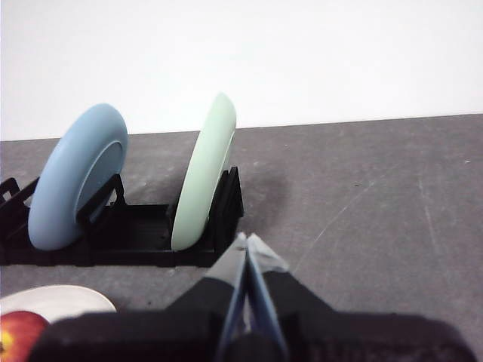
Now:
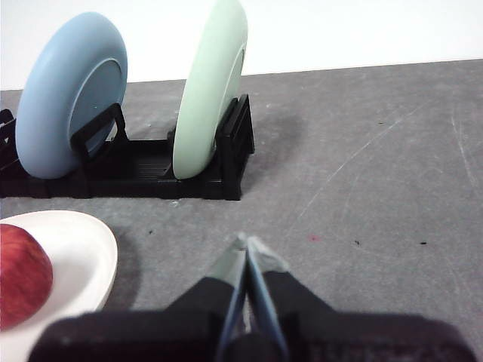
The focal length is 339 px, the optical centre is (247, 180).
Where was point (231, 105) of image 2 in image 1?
[222, 178]
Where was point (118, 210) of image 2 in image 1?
[118, 279]
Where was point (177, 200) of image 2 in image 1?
[173, 269]
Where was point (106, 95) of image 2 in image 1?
[108, 170]
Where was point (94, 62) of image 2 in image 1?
[100, 148]
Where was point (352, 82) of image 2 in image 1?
[331, 139]
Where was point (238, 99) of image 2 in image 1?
[228, 171]
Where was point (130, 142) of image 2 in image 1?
[128, 207]
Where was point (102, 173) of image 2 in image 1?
[102, 240]
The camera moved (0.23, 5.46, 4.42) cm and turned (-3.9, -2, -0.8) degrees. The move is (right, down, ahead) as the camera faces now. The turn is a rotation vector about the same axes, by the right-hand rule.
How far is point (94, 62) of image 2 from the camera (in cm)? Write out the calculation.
In image 1: (100, 148)
Lens distortion: small
Without the rotation = (100, 148) rotated by (3.9, 2, 0.8) degrees = (113, 123)
Disparity in y = 123 - 62 = 61 px
Pixels from centre = 123 - 180 = -57 px
Depth = (focal length * move down - pixels from centre * move ahead) / disparity = (339 * 5.46 - (-57) * 4.42) / 61 = (1850.94 - (-251.94)) / 61 = 2102.88 / 61 = 34.5 cm
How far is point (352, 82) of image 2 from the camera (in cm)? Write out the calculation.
In image 1: (331, 139)
Lens distortion: small
Without the rotation = (331, 139) rotated by (3.9, 2, 0.8) degrees = (345, 116)
Disparity in y = 116 - 82 = 34 px
Pixels from centre = 116 - 180 = -64 px
Depth = (focal length * move down - pixels from centre * move ahead) / disparity = (339 * 5.46 - (-64) * 4.42) / 34 = (1850.94 - (-282.88)) / 34 = 2133.82 / 34 = 62.8 cm
